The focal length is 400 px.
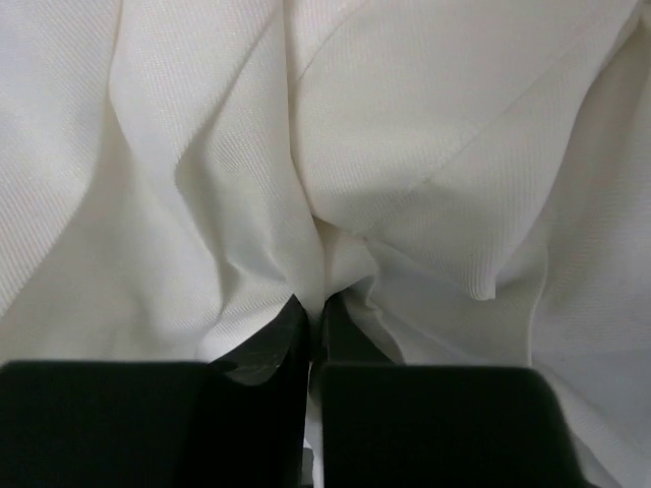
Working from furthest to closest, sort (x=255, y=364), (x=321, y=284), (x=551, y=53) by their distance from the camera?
(x=321, y=284) > (x=551, y=53) > (x=255, y=364)

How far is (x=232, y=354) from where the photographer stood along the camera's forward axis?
3.20 inches

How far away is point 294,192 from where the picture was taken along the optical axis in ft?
0.376

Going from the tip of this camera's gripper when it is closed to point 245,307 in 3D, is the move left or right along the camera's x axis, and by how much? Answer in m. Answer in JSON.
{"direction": "left", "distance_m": 0.024}

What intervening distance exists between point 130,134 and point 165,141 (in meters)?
0.015

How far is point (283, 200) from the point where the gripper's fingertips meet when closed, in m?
0.047

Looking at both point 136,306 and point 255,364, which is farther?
point 136,306

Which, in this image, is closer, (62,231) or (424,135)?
(424,135)

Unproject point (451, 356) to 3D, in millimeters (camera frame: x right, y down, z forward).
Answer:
(39, 39, 134)

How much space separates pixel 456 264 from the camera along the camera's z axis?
0.116 meters

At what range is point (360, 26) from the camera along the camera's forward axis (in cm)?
10.2

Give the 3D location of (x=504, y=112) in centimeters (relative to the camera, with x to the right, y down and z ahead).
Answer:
(4.4, -3.3, 10.2)

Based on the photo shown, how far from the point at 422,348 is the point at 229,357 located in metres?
0.074

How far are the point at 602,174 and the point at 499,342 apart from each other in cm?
6.0

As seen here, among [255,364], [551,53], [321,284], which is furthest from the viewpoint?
[321,284]

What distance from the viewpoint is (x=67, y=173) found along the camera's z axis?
0.406 feet

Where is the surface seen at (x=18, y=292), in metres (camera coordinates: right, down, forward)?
(-0.100, 0.016, 0.125)

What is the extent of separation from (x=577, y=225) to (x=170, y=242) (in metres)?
0.131

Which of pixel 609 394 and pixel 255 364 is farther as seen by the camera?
pixel 609 394

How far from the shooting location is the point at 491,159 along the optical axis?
104mm

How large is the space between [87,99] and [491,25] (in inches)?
4.50

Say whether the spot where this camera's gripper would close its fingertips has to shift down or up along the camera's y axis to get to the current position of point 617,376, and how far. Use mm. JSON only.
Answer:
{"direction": "down", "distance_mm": 27}

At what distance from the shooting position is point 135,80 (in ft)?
0.356

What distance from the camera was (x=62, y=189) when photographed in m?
0.125

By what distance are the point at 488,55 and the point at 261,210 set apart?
0.073 metres

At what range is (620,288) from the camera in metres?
0.123

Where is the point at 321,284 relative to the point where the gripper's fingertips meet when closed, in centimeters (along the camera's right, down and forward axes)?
(0.2, -0.6, -2.7)
